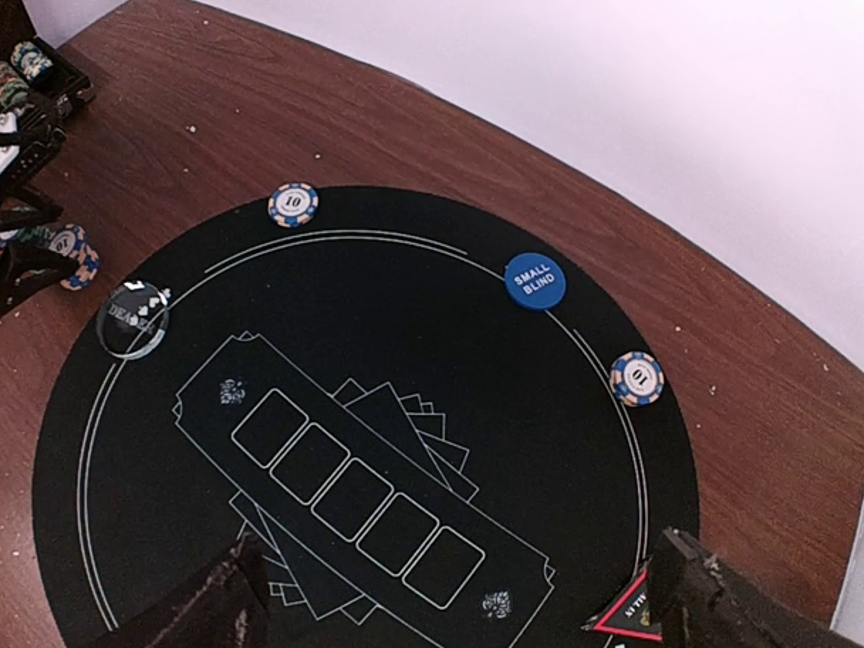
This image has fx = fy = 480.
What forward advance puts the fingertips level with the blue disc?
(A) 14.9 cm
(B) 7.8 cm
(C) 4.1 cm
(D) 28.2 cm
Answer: D
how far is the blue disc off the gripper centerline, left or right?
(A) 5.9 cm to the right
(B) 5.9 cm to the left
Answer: A
